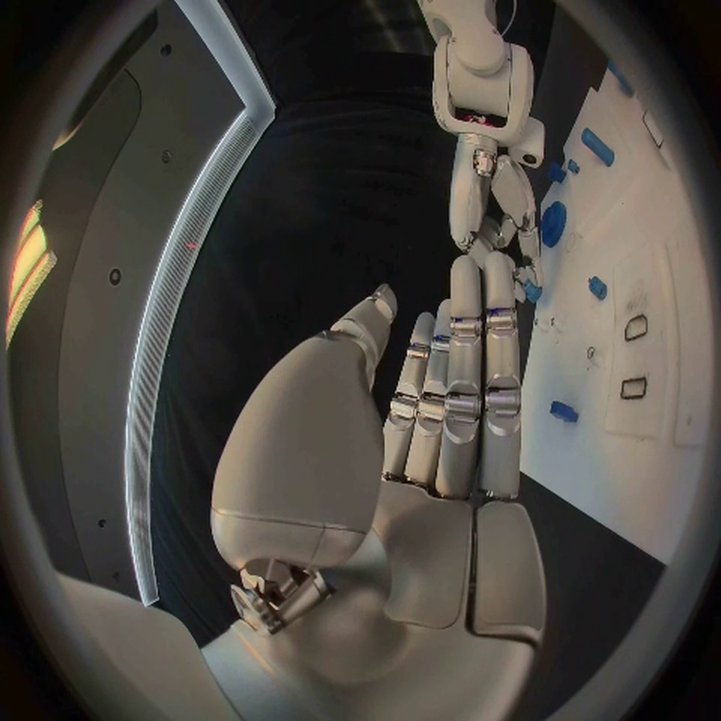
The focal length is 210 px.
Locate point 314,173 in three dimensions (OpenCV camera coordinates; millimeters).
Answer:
(-238, -720, 800)

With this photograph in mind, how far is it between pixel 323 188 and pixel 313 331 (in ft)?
1.780

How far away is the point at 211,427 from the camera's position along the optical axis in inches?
26.76

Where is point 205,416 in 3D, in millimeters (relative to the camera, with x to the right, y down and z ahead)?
(-675, 188, 695)

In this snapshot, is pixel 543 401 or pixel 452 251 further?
pixel 452 251

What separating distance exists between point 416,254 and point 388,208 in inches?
7.95

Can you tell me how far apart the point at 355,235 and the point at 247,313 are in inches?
19.15

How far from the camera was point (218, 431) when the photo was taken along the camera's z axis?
2.192 feet

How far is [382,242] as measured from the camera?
2.142 ft

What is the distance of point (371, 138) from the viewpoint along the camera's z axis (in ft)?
2.531

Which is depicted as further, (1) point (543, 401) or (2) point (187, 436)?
(2) point (187, 436)

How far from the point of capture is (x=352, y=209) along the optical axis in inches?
27.75

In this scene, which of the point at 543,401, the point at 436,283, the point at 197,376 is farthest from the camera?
the point at 197,376

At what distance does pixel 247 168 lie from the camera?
3.262 ft

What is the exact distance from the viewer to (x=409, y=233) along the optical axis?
637mm

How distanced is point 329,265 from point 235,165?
1.184 metres

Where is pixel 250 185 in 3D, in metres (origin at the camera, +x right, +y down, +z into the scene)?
(-0.680, -0.839, 0.926)

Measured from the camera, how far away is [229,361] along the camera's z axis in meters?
0.711

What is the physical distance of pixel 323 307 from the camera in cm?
65.8

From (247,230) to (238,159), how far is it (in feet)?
2.380

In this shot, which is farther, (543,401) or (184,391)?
(184,391)

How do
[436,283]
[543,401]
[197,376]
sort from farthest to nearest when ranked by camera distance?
[197,376] > [436,283] > [543,401]

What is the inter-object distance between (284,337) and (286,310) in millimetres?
82
